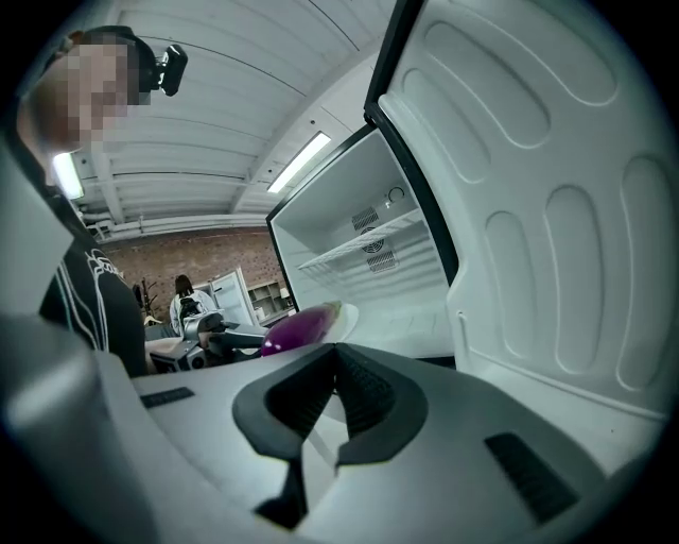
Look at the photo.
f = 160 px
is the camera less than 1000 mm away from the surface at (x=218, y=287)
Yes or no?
No.
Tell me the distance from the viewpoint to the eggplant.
The depth is 164 mm.
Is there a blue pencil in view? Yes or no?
No.
